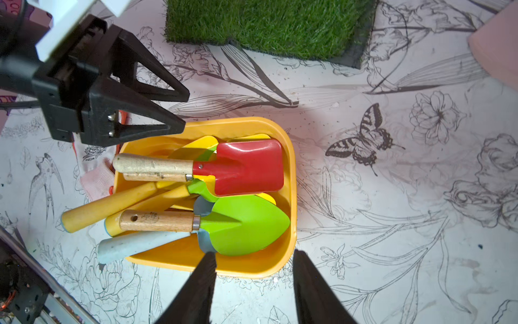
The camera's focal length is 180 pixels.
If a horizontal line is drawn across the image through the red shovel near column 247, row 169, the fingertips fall below it.
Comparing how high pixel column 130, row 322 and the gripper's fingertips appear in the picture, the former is lower.
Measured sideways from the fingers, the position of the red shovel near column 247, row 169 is 0.010 metres left.
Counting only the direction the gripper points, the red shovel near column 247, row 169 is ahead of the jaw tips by 0.121 metres.
